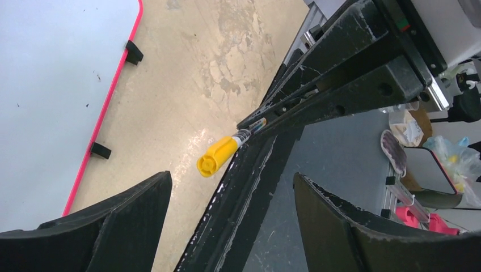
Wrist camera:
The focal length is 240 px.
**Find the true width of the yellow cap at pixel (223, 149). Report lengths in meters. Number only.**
0.012

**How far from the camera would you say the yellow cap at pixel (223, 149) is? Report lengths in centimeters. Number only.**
14.4

